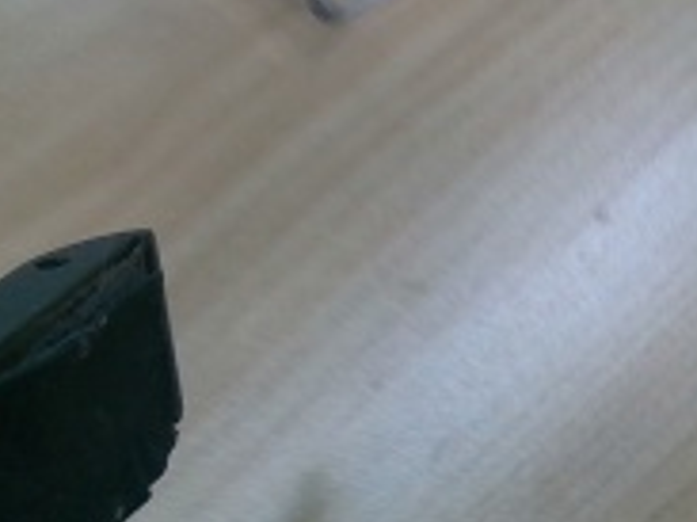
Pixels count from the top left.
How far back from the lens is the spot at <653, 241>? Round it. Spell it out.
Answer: fourteen centimetres
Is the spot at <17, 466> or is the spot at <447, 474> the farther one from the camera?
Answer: the spot at <447, 474>
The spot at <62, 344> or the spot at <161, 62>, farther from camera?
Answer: the spot at <161, 62>
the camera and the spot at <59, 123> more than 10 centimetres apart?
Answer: yes
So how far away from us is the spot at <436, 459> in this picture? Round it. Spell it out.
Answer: thirteen centimetres
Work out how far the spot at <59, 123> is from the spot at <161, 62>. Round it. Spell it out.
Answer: two centimetres
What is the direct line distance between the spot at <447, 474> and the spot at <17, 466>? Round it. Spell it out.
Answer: seven centimetres
